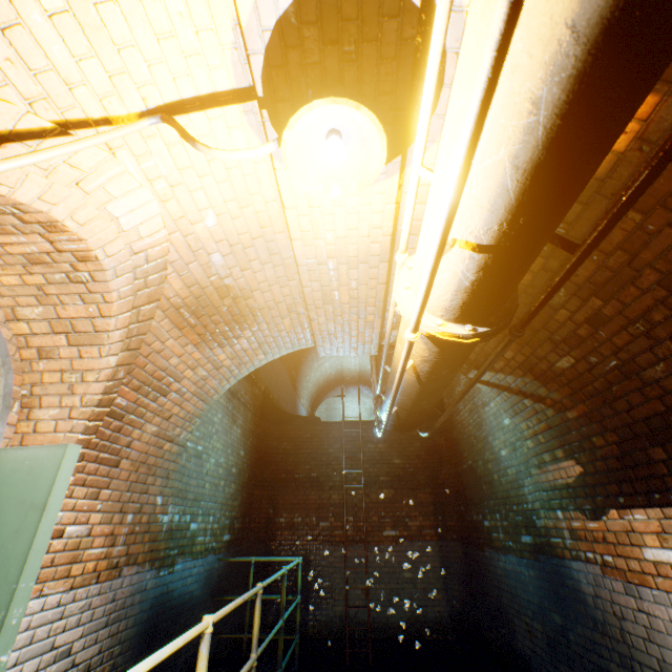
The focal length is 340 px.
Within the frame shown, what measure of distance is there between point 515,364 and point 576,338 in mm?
832

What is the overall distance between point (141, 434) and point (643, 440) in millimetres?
4285

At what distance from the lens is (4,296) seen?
2281 millimetres

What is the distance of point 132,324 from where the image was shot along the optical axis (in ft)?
8.45

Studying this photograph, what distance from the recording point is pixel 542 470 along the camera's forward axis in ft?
12.5

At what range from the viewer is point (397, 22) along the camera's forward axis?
1.53 m

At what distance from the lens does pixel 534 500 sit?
13.8 feet

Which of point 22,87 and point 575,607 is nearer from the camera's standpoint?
point 22,87

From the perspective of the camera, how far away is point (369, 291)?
131 inches

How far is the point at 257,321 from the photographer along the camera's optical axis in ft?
12.1

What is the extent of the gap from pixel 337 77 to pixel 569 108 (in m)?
1.35

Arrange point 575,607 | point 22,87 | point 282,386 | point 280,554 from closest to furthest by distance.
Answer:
point 22,87
point 575,607
point 280,554
point 282,386

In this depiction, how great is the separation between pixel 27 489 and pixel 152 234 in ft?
5.16

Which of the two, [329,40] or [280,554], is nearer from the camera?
[329,40]

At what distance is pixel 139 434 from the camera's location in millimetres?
3318

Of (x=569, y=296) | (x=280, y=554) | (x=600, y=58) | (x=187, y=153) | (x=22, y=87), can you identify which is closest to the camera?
(x=600, y=58)

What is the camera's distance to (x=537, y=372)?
3.20 metres

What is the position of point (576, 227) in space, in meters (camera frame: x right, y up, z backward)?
(1.50, 0.68, -2.09)

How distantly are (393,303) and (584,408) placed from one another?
2.05m

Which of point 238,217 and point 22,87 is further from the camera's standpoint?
point 238,217

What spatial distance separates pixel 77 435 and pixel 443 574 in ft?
24.4

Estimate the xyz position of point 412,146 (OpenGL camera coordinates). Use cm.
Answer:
(48, 121, -214)

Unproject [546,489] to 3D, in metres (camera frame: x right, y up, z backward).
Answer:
(2.39, -1.74, -3.81)
